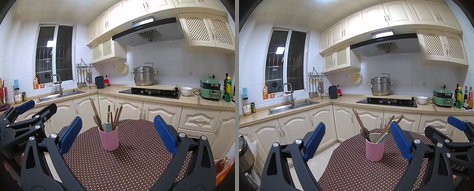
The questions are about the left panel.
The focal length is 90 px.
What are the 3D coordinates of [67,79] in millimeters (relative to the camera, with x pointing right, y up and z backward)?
(-1032, 243, -1640)

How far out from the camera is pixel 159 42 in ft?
3.705

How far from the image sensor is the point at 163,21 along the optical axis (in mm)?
602

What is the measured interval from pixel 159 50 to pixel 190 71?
0.554 m

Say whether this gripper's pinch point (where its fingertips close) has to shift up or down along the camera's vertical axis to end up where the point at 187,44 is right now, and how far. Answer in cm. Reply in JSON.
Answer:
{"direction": "up", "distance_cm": 51.4}

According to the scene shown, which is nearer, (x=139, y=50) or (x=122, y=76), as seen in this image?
(x=139, y=50)

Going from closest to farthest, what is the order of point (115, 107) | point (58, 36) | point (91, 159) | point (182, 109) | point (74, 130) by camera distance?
point (74, 130) → point (91, 159) → point (182, 109) → point (115, 107) → point (58, 36)

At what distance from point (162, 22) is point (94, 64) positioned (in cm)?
166.0

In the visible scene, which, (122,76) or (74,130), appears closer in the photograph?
(74,130)

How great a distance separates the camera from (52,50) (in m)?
1.311

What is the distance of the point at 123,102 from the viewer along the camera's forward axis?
1.068m

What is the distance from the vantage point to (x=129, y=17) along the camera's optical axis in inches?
36.14

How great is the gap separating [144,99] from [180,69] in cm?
71.4

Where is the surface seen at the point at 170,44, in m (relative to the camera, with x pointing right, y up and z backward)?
(0.749, 0.673, -1.013)

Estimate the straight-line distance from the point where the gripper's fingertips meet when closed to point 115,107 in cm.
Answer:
107.4

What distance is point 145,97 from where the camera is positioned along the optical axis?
85.8cm

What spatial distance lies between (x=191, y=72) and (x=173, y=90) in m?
0.424

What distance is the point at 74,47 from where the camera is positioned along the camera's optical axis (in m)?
1.601

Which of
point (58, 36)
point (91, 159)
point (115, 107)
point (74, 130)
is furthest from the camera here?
point (58, 36)

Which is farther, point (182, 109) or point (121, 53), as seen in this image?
point (121, 53)

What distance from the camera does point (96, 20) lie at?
1402mm

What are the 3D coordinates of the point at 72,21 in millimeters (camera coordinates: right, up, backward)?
(-1035, 1574, -1400)

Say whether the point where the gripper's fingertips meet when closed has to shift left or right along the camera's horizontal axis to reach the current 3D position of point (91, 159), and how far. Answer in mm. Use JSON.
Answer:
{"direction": "left", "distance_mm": 108}

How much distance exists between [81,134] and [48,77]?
4.958ft

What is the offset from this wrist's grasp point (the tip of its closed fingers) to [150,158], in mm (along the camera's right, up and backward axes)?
(126, -225, -133)

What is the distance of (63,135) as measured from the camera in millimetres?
70

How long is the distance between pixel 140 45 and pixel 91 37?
3.299 feet
